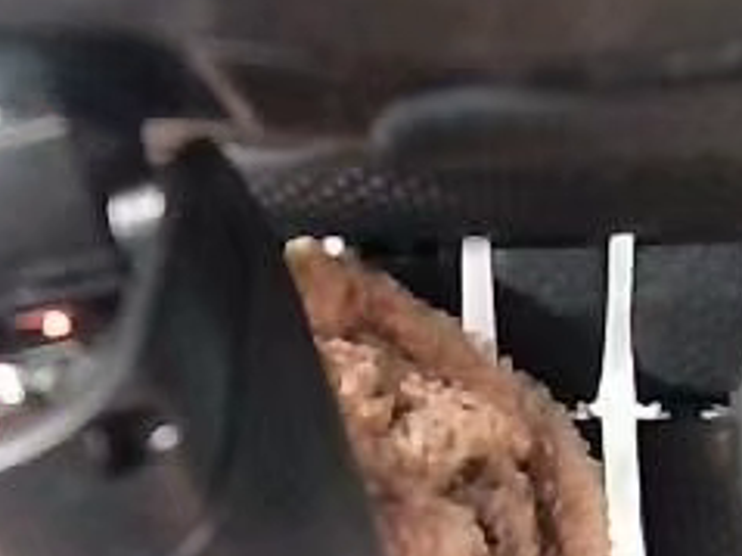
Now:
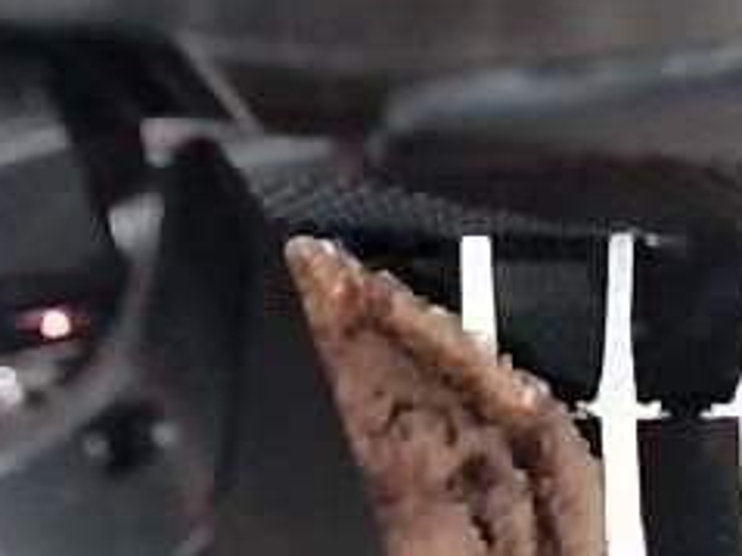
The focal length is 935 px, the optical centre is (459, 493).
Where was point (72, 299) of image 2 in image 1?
on the gripper
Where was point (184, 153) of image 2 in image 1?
on the gripper
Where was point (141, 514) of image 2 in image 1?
on the gripper
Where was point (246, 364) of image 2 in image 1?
on the gripper
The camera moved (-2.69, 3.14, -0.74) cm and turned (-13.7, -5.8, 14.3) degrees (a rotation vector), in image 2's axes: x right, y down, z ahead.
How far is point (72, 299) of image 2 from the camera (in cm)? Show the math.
Match in image 1: it moves with the camera, so can't triangulate
Estimated depth ≈ 5.7 cm
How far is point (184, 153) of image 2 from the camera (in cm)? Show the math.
Match in image 1: it moves with the camera, so can't triangulate
Estimated depth ≈ 5.9 cm
